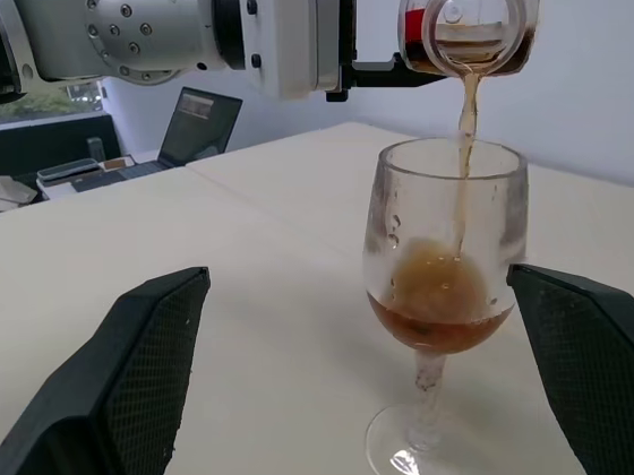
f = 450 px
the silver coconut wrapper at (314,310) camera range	Not in view.
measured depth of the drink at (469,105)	18.1 cm.
